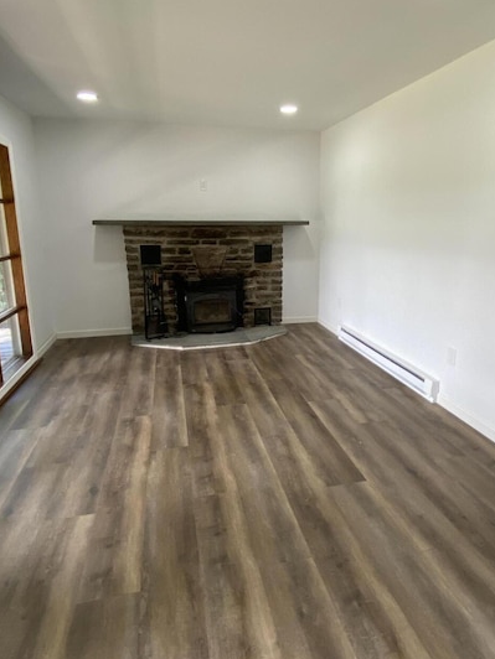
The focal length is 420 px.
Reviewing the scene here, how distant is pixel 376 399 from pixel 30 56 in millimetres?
3458

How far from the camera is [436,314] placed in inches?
123

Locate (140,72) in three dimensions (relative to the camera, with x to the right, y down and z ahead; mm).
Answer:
(-781, -1926, 3063)

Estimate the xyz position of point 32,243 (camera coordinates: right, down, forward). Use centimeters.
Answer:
(-214, -89, 435)

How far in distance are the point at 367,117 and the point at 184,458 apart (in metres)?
3.51

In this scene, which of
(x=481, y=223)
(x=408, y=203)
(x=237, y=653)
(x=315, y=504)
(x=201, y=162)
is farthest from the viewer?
(x=201, y=162)

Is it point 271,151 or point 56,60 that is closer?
point 56,60

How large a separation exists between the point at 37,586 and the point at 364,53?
11.0 ft

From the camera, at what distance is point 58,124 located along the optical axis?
461 cm

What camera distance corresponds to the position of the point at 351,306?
182 inches

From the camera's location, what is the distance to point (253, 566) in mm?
1799

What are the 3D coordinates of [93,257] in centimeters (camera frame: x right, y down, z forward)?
(-176, -87, 498)

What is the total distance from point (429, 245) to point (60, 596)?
303cm

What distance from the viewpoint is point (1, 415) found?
3243 mm

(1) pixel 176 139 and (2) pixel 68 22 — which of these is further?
(1) pixel 176 139

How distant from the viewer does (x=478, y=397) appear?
8.97 feet

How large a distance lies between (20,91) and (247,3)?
2.50m

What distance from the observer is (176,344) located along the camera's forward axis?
15.5 feet

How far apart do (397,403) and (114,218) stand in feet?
12.1

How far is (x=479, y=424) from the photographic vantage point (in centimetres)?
274

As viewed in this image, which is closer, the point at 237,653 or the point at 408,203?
the point at 237,653

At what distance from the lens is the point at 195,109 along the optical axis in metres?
4.10

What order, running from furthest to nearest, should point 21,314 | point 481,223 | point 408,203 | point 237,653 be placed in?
point 21,314 → point 408,203 → point 481,223 → point 237,653
